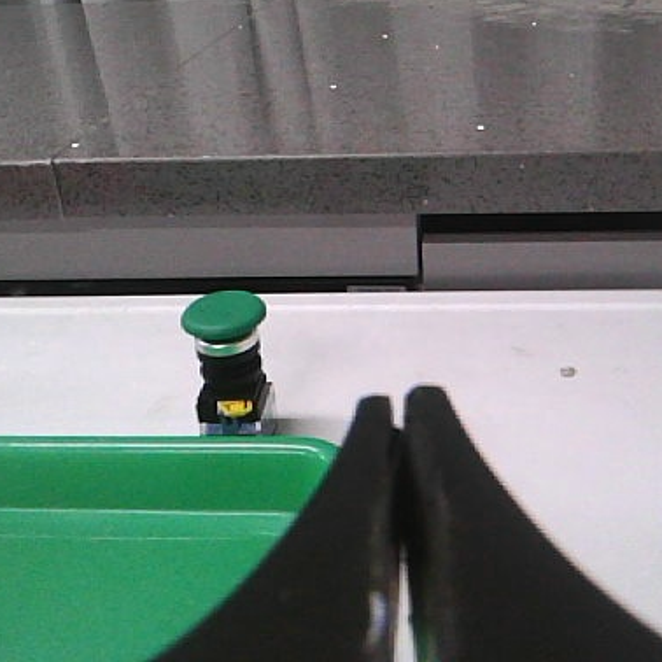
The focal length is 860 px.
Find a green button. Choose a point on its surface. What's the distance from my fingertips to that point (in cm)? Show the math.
Where the fingertips would meet: at (415, 458), depth ≈ 11.7 cm
Green button: at (226, 316), depth ≈ 39.4 cm
Forward = object depth - fingertip depth = 39.4 - 11.7 = 27.7 cm
Right of the fingertips ≈ -7.9 cm
Down from the fingertips ≈ 1.1 cm
Distance = √(forward² + right² + down²) = √(27.7² + (-7.9)² + 1.1²) = 28.8 cm
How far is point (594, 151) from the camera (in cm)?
50.9
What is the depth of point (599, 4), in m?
0.931
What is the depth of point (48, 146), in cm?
56.6
